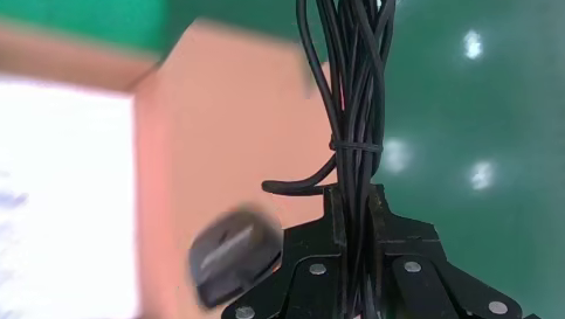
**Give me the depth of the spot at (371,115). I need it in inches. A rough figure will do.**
5 inches

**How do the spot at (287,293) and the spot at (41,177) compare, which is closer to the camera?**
the spot at (287,293)

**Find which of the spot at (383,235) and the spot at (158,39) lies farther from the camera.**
the spot at (158,39)

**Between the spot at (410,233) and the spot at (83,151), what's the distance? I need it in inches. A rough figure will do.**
15 inches

